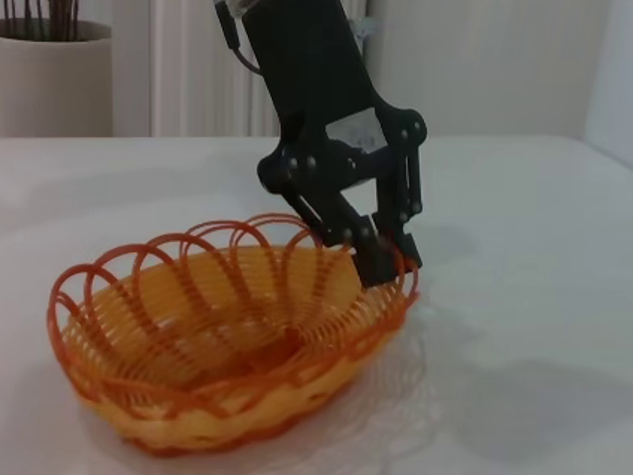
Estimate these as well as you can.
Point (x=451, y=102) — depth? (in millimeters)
1253 mm
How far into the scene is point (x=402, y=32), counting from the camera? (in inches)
56.2 in
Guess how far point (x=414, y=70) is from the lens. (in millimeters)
1384 mm
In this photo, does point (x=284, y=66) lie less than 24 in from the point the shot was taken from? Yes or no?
yes
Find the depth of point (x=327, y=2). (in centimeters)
37.6 cm
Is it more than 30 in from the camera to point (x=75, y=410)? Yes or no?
no
